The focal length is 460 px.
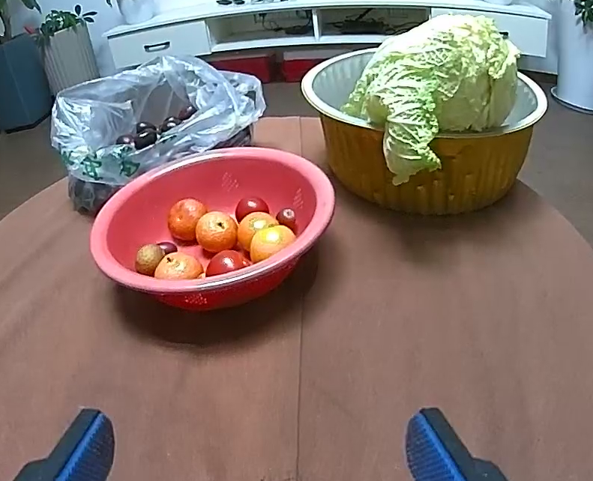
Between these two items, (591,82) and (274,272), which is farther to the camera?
(591,82)

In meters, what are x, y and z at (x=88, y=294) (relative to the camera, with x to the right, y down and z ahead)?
(-0.182, 0.045, 0.374)

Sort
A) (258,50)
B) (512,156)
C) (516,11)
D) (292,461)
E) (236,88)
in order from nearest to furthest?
(292,461) < (512,156) < (236,88) < (516,11) < (258,50)

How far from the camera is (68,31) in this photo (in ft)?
6.359

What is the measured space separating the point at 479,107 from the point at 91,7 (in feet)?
8.082

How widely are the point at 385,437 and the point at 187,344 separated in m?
0.155

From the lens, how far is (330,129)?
0.430 m

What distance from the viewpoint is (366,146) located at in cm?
39.7

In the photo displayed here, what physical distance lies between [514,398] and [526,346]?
1.87 inches

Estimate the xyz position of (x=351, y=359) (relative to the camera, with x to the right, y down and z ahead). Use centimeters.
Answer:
(3.8, 7.8, 29.8)

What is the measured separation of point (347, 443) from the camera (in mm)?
248

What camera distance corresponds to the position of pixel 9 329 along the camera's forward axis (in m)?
0.345

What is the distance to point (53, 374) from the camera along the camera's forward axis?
0.992 feet

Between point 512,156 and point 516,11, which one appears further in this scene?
point 516,11

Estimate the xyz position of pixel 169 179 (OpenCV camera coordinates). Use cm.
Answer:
(-11.9, -6.0, 42.3)

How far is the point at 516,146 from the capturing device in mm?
385

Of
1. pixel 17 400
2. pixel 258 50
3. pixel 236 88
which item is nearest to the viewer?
pixel 17 400

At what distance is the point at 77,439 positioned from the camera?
3.52 inches

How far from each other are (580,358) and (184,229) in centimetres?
34.2

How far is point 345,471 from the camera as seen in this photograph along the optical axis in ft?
0.764

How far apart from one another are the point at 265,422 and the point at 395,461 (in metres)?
0.083

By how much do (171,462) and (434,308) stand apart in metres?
0.213
